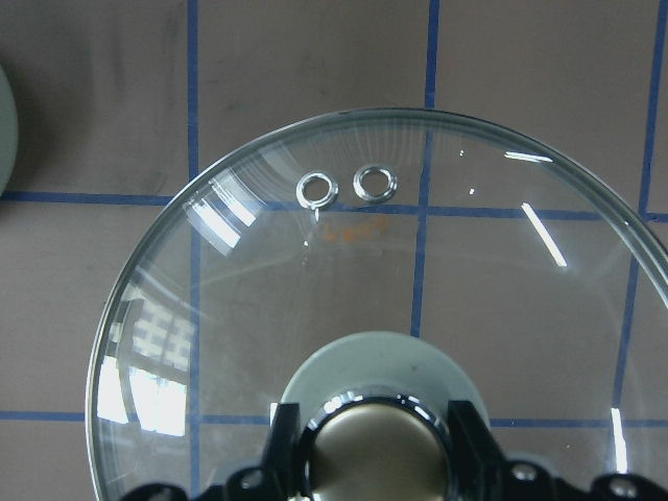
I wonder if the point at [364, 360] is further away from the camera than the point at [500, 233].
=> nope
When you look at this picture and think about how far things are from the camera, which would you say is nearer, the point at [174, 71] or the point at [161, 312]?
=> the point at [161, 312]
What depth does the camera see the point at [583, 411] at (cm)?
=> 52.2 cm
